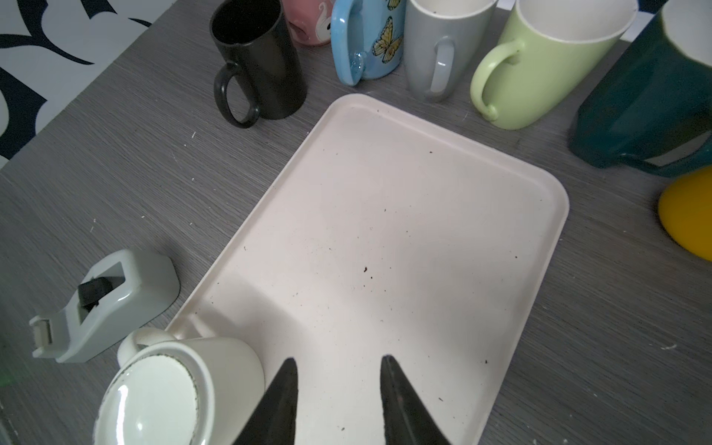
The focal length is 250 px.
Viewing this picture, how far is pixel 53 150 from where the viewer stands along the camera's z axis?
1.210 ft

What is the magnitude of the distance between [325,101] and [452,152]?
0.173m

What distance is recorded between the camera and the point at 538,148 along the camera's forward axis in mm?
268

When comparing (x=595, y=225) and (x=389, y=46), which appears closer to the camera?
(x=595, y=225)

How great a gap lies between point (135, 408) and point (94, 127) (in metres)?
0.406

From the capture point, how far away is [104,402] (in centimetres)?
16.0

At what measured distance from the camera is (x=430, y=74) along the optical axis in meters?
0.257

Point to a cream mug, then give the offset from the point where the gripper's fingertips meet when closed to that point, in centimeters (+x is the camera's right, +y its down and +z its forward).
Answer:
(165, 389), offset (-11.3, 4.7, 6.3)

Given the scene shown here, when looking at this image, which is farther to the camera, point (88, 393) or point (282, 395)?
point (88, 393)

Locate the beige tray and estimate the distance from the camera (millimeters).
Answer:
(384, 192), 272 millimeters

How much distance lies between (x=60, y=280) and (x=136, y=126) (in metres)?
0.209

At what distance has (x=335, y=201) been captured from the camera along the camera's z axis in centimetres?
27.6

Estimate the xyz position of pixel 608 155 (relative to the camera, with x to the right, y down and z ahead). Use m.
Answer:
(0.245, -0.059, 0.229)

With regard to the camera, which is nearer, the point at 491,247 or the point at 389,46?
the point at 491,247

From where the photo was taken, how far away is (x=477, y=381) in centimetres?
20.5

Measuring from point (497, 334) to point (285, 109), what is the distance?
0.323 m

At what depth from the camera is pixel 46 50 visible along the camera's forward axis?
399 mm

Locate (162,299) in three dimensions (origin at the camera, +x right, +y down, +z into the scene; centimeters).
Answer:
(-18.2, 7.0, 25.2)

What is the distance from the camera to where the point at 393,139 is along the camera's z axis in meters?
0.293
